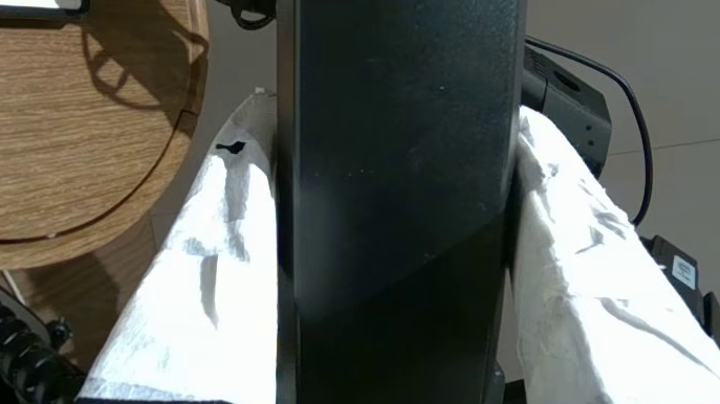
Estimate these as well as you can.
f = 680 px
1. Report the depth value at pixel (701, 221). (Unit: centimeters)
82.1
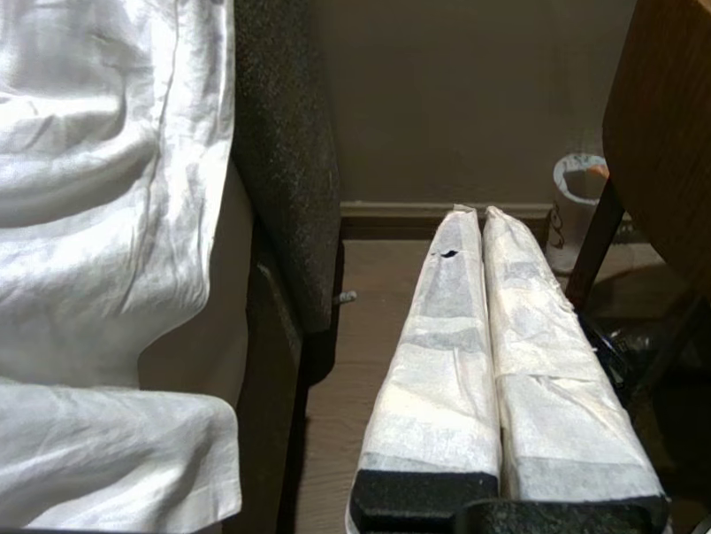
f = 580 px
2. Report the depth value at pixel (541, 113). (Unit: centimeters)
76.2
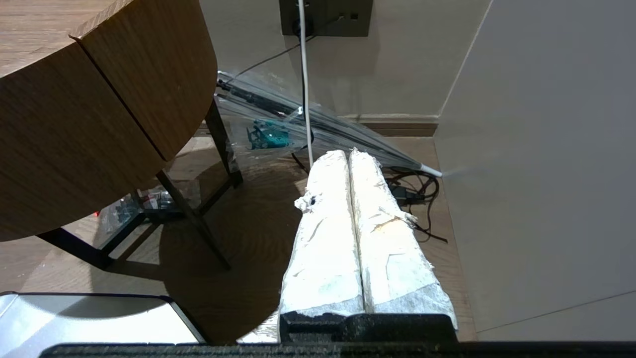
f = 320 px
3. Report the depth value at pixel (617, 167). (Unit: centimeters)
34.2
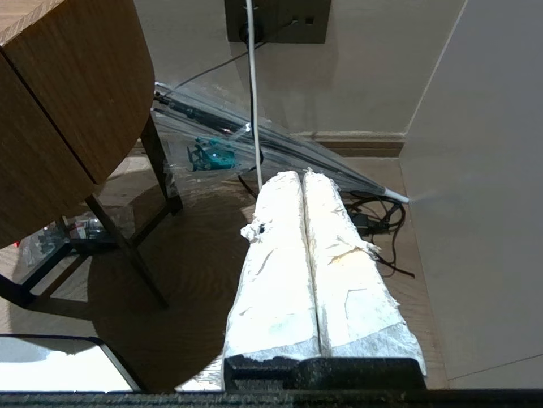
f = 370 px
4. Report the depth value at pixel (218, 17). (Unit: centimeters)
62.7
